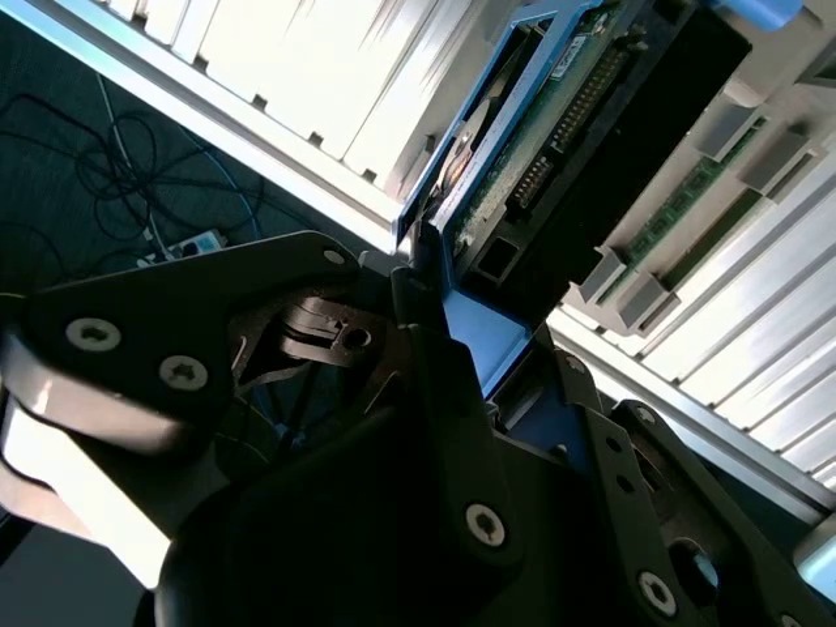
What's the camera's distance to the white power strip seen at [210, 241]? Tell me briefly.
Roughly 49.1 inches from the viewpoint.
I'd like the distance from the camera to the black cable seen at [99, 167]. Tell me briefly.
About 46.4 inches from the camera.
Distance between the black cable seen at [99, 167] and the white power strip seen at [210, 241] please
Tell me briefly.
Roughly 11.4 inches.
